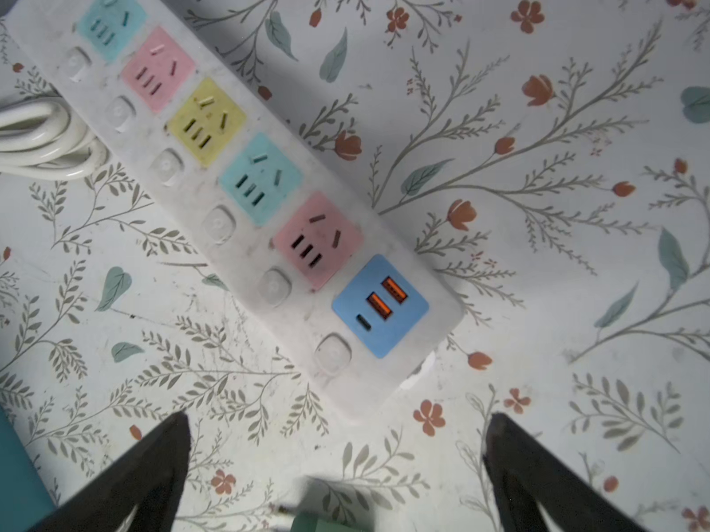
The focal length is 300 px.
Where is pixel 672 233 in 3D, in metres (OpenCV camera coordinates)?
(0.159, -0.015, 0.159)

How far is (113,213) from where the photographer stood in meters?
0.188

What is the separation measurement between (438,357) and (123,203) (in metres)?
0.216

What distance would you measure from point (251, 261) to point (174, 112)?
87 millimetres

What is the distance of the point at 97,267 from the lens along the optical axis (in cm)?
18.8

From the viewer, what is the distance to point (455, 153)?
0.555 feet

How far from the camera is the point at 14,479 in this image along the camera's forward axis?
0.181 metres

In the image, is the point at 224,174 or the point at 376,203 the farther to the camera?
the point at 376,203

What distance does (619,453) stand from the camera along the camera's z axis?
15.9 centimetres

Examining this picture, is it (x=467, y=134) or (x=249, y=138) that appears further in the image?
(x=467, y=134)

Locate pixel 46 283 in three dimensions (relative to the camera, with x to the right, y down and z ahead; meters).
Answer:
(-0.211, 0.011, 0.191)

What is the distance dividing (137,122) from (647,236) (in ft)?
0.898

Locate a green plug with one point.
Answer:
[320, 522]

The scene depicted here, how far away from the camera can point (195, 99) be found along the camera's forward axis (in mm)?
151

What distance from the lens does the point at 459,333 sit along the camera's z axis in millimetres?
167

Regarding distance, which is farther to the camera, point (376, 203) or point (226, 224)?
point (376, 203)

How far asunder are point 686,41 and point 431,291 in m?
0.179

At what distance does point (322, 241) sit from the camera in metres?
0.144
